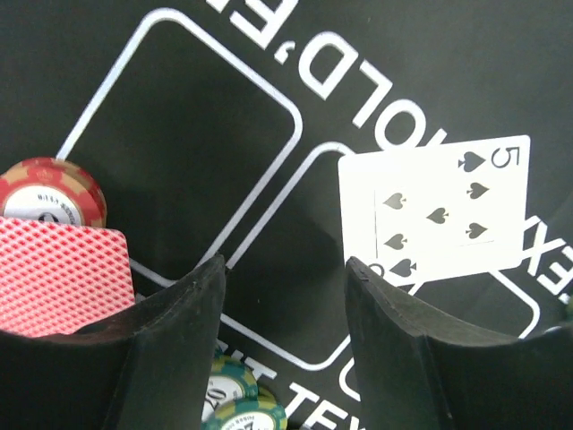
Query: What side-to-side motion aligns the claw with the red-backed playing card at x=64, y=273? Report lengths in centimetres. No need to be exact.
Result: From here, 8 centimetres to the left.
